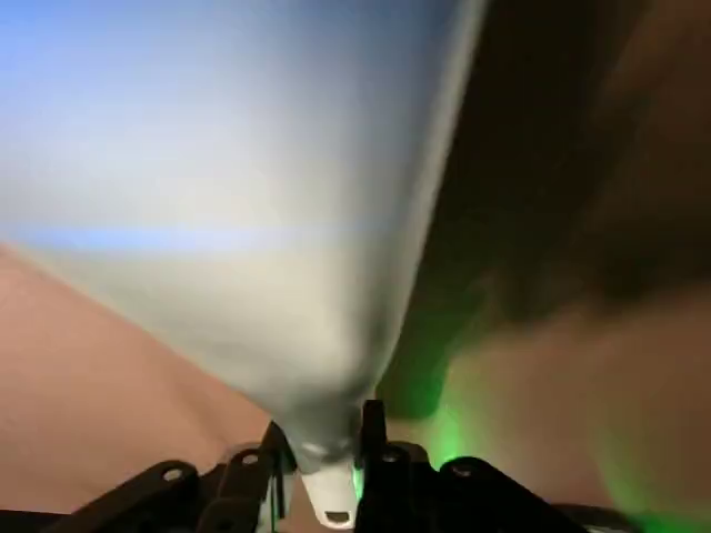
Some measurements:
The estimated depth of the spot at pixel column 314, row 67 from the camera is 91mm.
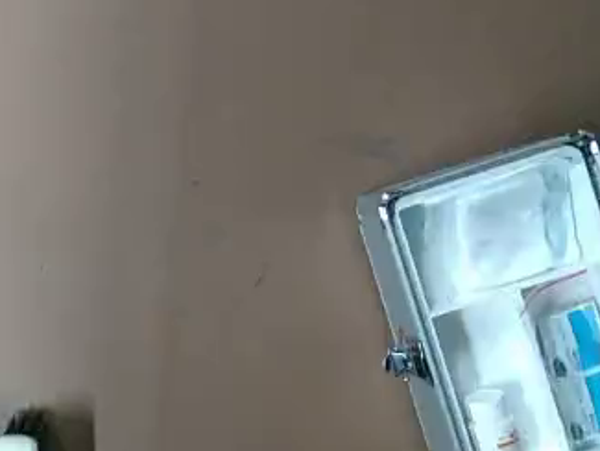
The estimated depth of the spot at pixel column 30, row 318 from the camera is 603mm.
